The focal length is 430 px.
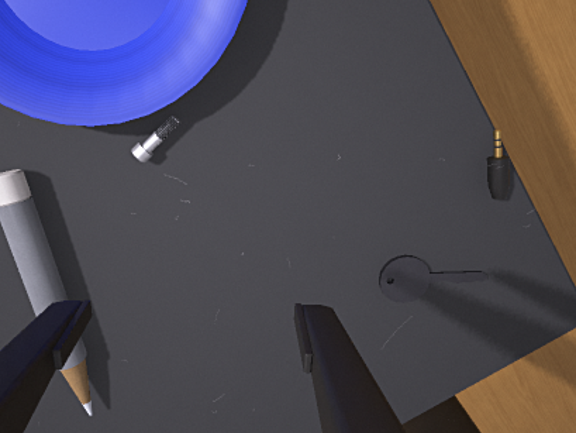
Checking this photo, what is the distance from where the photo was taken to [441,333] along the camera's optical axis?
0.852 feet

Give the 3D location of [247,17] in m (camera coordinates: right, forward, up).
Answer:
(-0.019, 0.193, 0.092)

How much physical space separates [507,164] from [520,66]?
1.06m

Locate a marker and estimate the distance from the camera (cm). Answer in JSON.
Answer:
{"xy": [35, 263], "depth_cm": 20.0}

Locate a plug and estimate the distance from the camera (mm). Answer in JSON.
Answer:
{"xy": [497, 169], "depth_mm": 222}

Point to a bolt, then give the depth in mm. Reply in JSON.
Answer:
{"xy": [155, 140], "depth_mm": 197}

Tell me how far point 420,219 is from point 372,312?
0.194 ft

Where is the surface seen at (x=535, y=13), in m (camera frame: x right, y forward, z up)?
(0.596, 1.073, 0.494)

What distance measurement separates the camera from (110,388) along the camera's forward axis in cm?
24.5

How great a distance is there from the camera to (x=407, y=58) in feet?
0.68

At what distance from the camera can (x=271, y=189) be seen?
0.22m

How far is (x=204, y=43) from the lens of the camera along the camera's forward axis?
179mm

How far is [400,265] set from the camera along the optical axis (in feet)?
0.79

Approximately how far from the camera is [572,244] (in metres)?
1.29

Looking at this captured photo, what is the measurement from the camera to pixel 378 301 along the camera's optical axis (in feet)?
0.81
